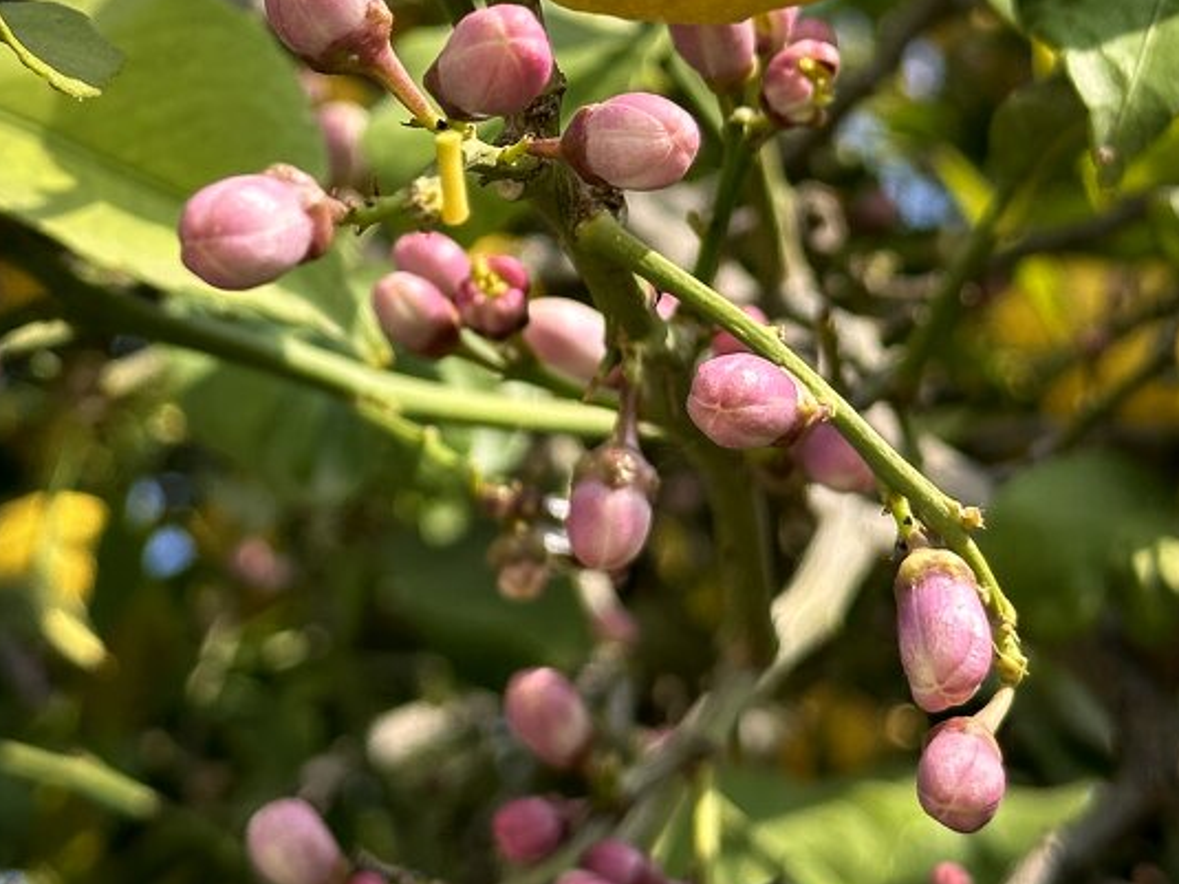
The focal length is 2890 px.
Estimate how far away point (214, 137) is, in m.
0.398
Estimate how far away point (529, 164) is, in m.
0.291
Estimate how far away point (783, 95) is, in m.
0.349
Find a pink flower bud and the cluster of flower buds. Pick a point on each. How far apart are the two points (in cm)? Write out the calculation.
Pink flower bud: pixel (942, 629), depth ≈ 28.9 cm
Cluster of flower buds: pixel (768, 62), depth ≈ 35.8 cm
Difference across the image ≈ 5.9 cm
Depth difference = 35.8 − 28.9 = 6.9 cm
Distance = √(difference across the image² + depth difference²) = √(5.9² + 6.9²) = 9.1 cm
